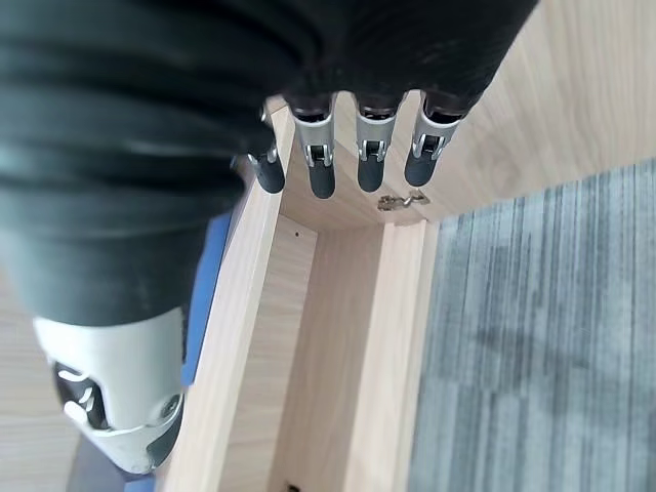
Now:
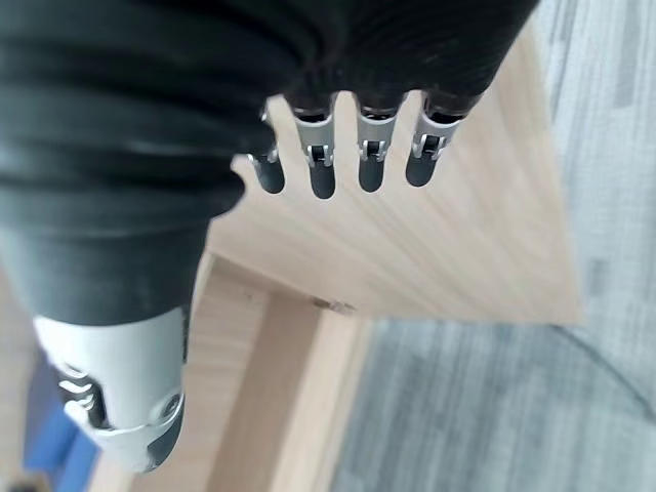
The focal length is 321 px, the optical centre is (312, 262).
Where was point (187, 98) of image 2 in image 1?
on the gripper
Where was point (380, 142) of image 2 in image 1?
on the gripper
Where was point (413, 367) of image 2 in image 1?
[493, 258]
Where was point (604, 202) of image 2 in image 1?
out of view
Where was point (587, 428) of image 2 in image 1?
out of view
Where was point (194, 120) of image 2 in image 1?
on the gripper
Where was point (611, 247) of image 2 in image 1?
out of view
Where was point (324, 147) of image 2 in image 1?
on the gripper
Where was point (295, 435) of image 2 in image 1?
[374, 353]
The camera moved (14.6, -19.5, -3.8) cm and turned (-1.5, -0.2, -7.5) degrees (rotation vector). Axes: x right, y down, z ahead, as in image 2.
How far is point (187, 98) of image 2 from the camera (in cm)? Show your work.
In image 1: it moves with the camera, so can't triangulate
Estimated depth: about 4.7 cm
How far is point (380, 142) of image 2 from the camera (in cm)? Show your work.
In image 1: it moves with the camera, so can't triangulate
Estimated depth: about 12.9 cm
